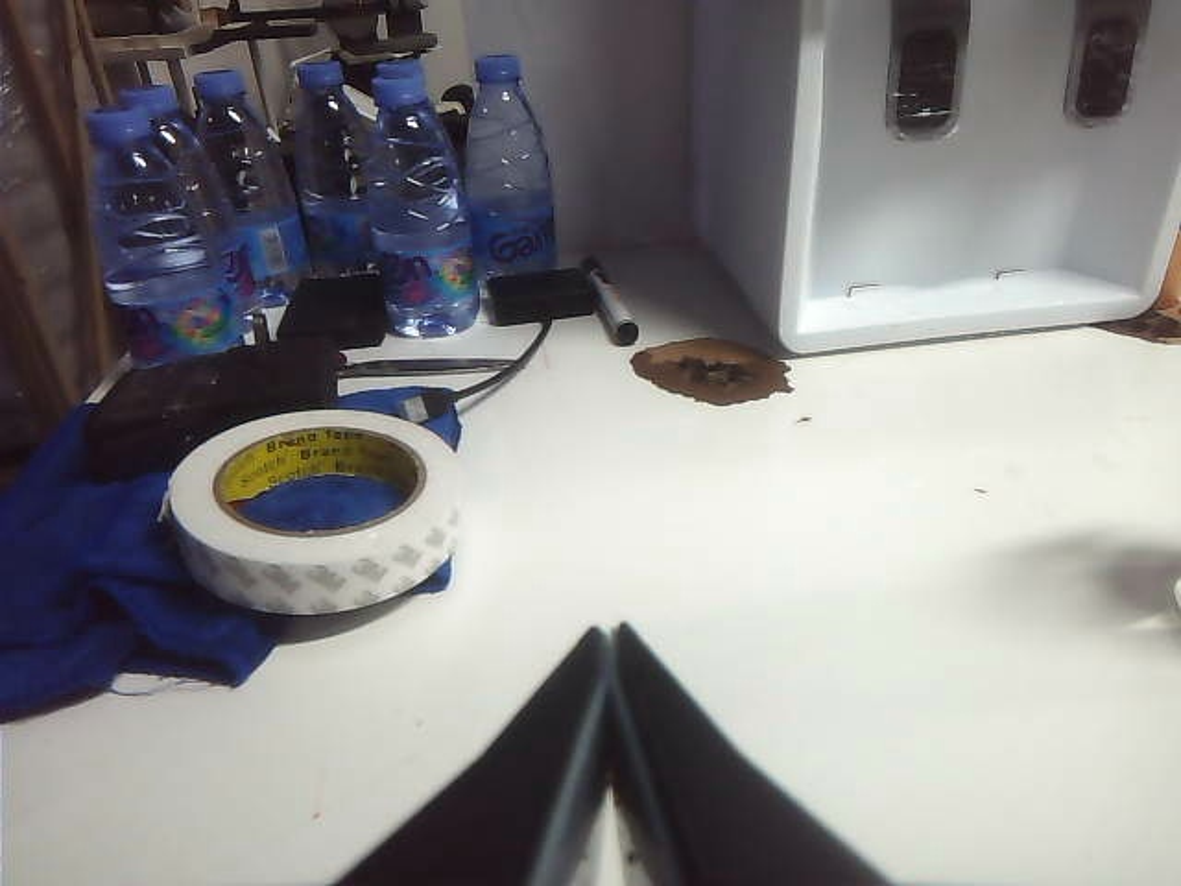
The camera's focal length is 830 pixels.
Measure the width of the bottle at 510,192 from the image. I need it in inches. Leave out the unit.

2.3

